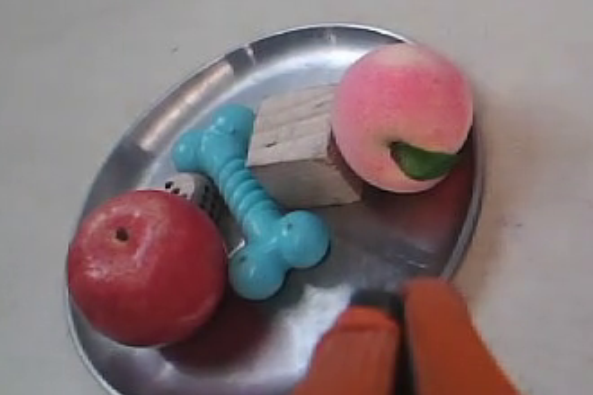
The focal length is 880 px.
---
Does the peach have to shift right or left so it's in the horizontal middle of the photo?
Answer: Left.
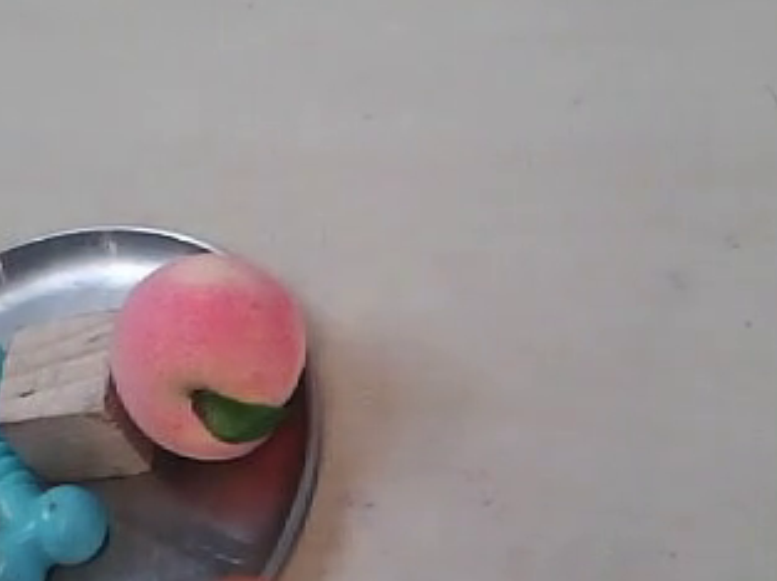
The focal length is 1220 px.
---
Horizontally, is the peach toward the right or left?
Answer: Left.
